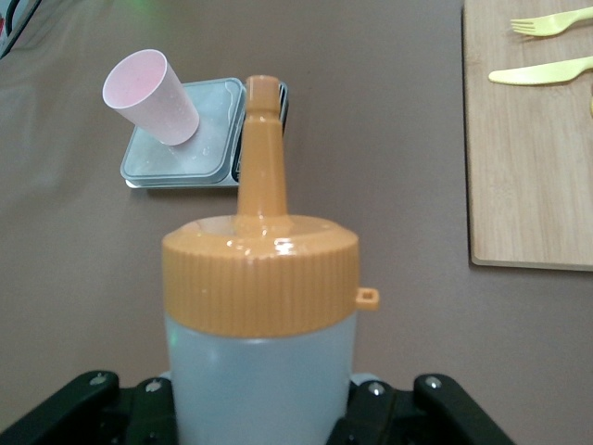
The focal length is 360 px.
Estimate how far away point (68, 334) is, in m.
0.42
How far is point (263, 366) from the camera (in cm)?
7.6
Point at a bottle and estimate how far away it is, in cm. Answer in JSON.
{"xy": [264, 297], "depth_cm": 7.2}
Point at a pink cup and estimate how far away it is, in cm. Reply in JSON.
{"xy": [161, 116], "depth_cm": 37.3}
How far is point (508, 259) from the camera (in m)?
0.30
